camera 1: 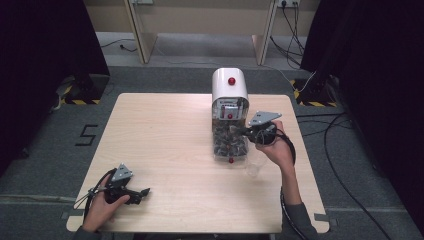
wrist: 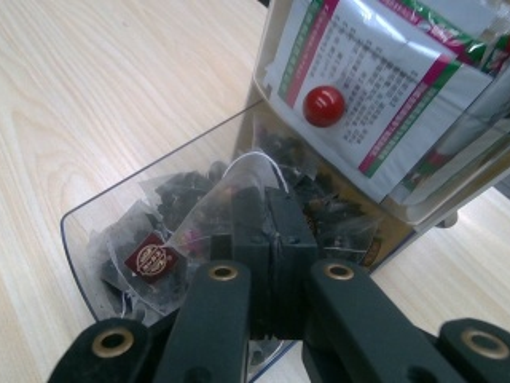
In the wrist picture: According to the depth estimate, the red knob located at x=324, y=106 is fourteen centimetres from the camera.
